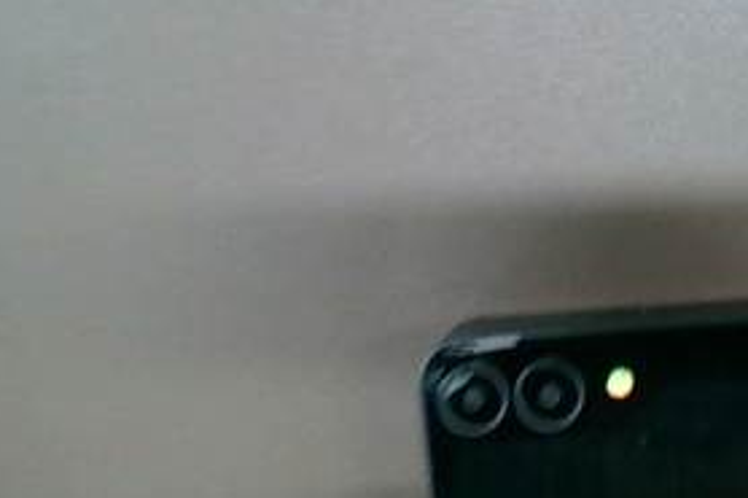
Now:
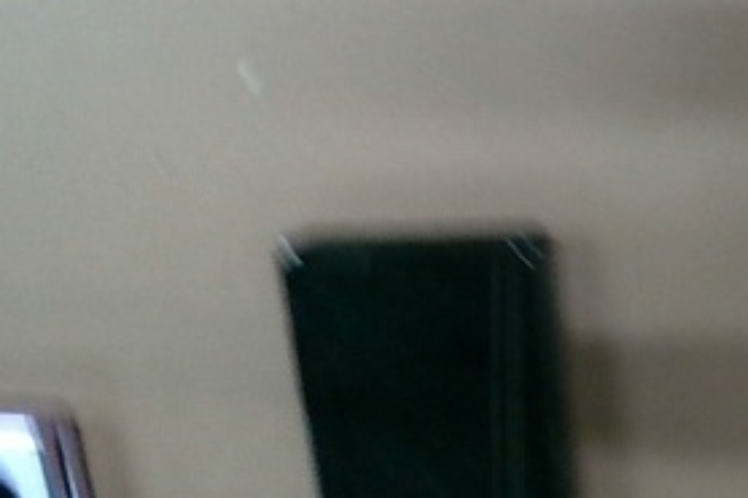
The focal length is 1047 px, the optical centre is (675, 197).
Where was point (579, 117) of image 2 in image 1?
out of view
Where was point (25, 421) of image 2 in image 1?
out of view
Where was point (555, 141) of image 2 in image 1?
out of view
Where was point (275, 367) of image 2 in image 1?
out of view
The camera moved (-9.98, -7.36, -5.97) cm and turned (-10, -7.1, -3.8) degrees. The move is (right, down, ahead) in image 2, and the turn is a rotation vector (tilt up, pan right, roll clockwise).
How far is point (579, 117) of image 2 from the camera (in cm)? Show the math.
Match in image 1: out of view, so can't triangulate
Depth by eye ≈ 25.1 cm
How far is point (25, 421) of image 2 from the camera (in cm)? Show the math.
Match in image 1: out of view, so can't triangulate
Depth by eye ≈ 29.5 cm
